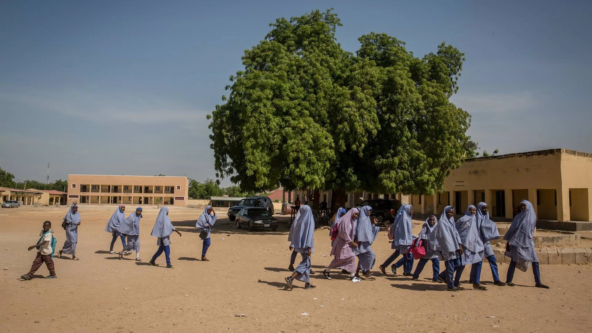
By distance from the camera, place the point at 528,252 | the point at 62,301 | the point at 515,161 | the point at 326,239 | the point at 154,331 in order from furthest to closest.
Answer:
1. the point at 515,161
2. the point at 326,239
3. the point at 528,252
4. the point at 62,301
5. the point at 154,331

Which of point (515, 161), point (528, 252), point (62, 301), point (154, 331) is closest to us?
point (154, 331)

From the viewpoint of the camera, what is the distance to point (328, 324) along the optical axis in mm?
7164

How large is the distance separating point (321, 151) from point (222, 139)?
6.22 meters

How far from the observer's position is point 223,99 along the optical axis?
25719 millimetres

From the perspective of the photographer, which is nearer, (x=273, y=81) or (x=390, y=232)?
(x=390, y=232)

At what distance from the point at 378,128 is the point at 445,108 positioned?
388 cm

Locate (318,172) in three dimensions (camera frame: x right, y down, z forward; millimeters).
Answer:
(1050, 301, 22000)

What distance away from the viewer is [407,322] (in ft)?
24.0

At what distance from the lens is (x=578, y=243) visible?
17.5 meters

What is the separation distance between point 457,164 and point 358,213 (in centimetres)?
1789

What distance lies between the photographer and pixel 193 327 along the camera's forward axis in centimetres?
678

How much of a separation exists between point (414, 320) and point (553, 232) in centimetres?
2274

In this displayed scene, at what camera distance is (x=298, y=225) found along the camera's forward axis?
34.1 feet

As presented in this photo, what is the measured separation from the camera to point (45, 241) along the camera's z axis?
9.83m

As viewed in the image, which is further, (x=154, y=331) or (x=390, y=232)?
(x=390, y=232)

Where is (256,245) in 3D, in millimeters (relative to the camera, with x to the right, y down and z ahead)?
(-1569, 3195, 18594)

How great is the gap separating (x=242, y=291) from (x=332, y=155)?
13260 millimetres

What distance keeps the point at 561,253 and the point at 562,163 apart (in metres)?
16.5

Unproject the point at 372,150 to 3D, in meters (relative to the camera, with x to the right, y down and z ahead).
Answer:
(4.09, -0.83, 24.64)

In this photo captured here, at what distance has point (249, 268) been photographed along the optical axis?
12.7 metres

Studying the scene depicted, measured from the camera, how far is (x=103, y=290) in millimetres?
9117

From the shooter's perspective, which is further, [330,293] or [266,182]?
[266,182]
